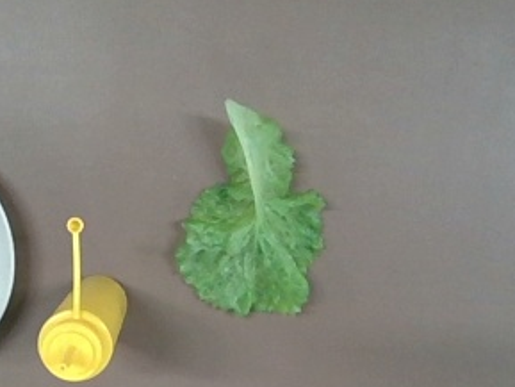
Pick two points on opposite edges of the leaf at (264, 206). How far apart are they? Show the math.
True size ≈ 13.9 cm
Opposite edges: (228, 309), (286, 145)
Size in the image = √((286 - 228)² + (309 - 145)²) = 174 px
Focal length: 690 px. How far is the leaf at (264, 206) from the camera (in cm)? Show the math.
Depth = focal length · true size / size in the image = 690 · 13.9 / 174 = 55.1 cm
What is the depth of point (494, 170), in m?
0.550
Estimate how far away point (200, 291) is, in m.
0.569
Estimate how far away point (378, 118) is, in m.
0.546
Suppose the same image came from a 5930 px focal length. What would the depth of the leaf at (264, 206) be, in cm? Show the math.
Depth = focal length · true size / size in the image = 5930 · 13.9 / 174 = 473.7 cm
